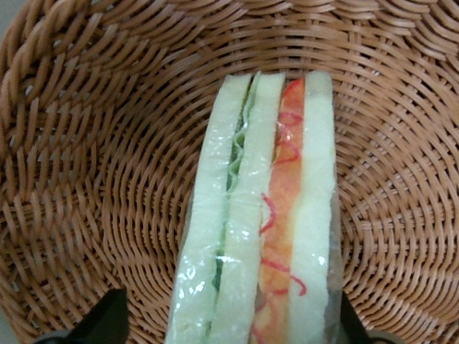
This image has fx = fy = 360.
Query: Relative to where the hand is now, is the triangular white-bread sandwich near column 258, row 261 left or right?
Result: right
